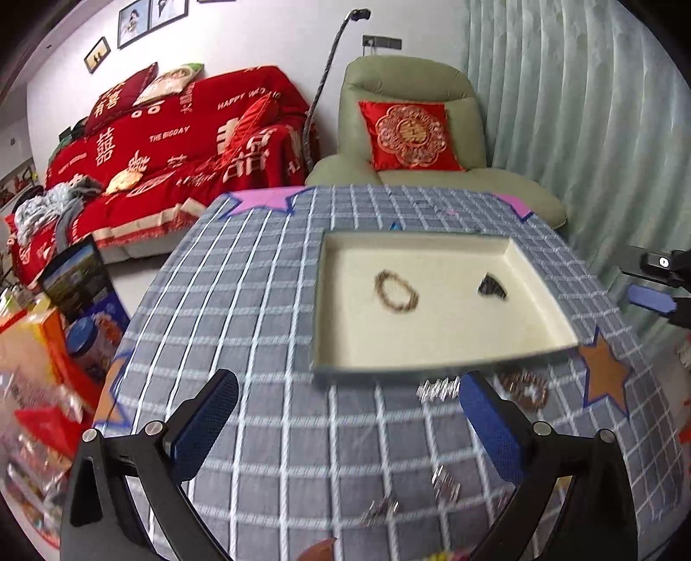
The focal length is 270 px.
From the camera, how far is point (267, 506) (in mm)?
147

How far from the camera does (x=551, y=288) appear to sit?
325mm

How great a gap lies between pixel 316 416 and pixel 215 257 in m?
0.290

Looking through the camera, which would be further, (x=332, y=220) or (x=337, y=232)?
(x=332, y=220)

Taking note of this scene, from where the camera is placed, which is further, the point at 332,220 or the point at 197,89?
the point at 197,89

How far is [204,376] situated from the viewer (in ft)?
0.742

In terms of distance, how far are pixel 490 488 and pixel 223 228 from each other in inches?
20.65

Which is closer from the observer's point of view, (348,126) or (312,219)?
(312,219)

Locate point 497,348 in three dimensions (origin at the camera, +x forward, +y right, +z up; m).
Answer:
(0.249, 0.159, -0.057)

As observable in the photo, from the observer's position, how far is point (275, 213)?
46.6 centimetres

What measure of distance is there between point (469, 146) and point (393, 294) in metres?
1.213

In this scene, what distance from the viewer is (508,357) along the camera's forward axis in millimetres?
202

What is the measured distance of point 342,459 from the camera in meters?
0.179

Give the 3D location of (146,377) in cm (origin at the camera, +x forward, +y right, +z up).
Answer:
(21.5, -21.6, -8.8)

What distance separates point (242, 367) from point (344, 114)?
1285 mm

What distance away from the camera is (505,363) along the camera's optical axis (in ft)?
0.679

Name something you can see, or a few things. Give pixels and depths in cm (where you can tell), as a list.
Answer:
- tin [82,338]
- reddish-brown bracelet [525,389]
- red-covered sofa [173,143]: 117.2 cm
- green armchair [403,80]: 99.3 cm
- brown beaded bracelet [396,297]
- cream tray [432,370]: 20.5 cm

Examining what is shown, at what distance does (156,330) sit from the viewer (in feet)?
0.856
